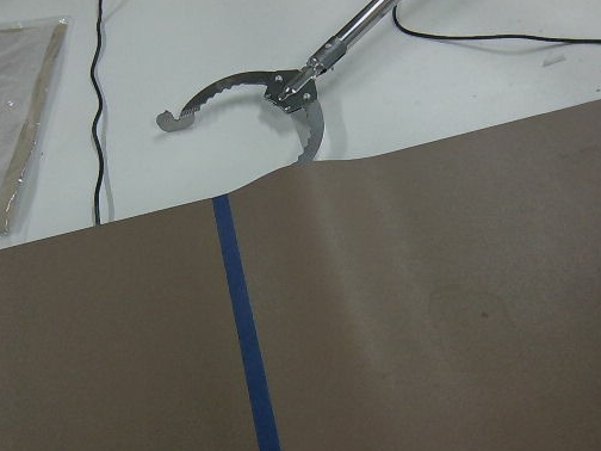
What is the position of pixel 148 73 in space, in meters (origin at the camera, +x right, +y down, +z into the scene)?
(-0.155, -0.155, 0.568)

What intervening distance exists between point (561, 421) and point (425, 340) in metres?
0.071

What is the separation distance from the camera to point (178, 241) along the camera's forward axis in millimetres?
331

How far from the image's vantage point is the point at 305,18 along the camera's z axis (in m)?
0.589

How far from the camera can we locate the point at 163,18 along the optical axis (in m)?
0.613

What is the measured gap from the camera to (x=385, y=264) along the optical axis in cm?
30.8

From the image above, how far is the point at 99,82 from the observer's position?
56.7cm

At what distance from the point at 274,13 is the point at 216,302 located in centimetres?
39.6

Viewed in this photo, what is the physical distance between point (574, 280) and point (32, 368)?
293 millimetres

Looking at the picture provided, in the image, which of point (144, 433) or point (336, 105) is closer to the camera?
point (144, 433)

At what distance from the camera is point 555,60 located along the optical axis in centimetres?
52.3

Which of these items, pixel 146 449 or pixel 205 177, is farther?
pixel 205 177

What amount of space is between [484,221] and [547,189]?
0.043 metres

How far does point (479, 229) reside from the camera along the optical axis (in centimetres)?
31.5

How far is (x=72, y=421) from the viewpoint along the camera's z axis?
0.277 meters

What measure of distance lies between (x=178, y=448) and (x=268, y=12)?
474 mm

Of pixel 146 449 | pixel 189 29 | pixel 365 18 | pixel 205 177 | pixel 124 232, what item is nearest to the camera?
pixel 146 449

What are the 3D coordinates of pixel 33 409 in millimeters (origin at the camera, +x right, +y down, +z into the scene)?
(-139, 96, 283)

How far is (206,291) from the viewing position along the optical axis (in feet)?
1.017

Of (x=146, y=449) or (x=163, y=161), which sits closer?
(x=146, y=449)

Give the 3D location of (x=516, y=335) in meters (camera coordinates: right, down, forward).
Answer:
(0.109, 0.056, 0.279)

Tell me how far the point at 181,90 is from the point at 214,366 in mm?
344

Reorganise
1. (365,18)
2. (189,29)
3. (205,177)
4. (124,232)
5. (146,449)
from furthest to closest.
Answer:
(189,29) → (365,18) → (205,177) → (124,232) → (146,449)
